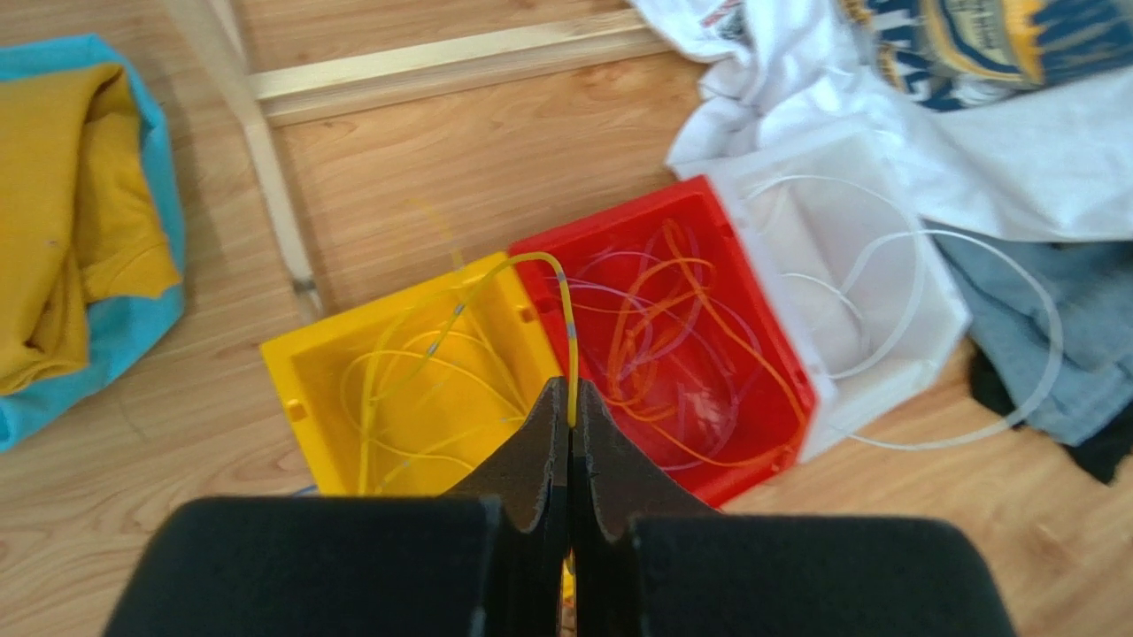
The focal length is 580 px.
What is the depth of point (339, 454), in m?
0.258
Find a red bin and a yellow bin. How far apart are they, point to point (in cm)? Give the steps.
Red bin: pixel (752, 459), depth ~ 32.7 cm
Yellow bin: pixel (312, 385), depth ~ 27.2 cm
Difference across the image ~ 23.1 cm
Depth difference = 32.7 - 27.2 = 5.5 cm
Distance = sqrt(difference across the image**2 + depth difference**2) = sqrt(23.1**2 + 5.5**2) = 23.7 cm
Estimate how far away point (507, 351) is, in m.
0.328
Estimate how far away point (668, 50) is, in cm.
41.4
